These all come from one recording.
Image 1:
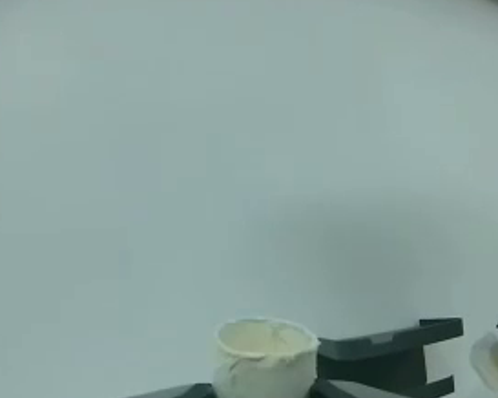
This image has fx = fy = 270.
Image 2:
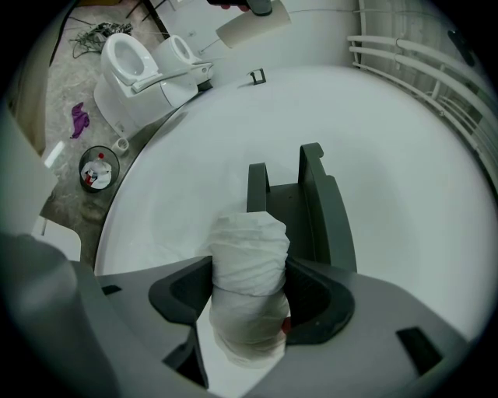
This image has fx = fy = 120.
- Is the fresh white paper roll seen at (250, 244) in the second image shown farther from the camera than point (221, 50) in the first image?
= no
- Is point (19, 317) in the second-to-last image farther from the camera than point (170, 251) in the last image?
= yes
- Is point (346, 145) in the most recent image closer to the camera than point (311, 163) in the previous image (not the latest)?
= yes
